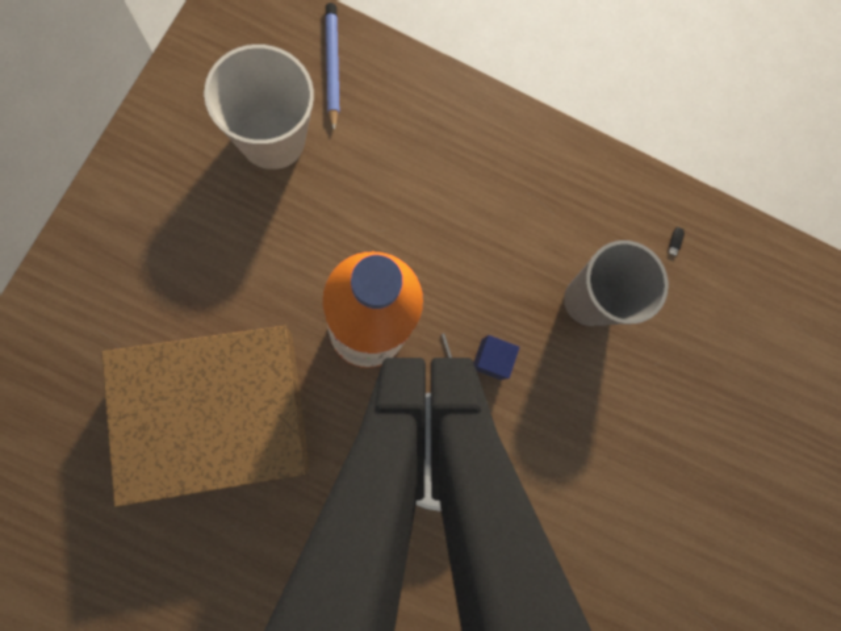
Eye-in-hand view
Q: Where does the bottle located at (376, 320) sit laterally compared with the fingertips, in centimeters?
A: left: 3.2 cm
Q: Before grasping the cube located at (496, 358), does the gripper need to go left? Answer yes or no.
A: no
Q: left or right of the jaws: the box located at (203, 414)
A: left
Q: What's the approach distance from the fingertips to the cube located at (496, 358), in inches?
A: approximately 15.2 in
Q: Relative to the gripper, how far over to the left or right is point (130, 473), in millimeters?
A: left: 226 mm
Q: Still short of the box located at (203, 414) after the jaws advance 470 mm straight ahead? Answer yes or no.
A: no
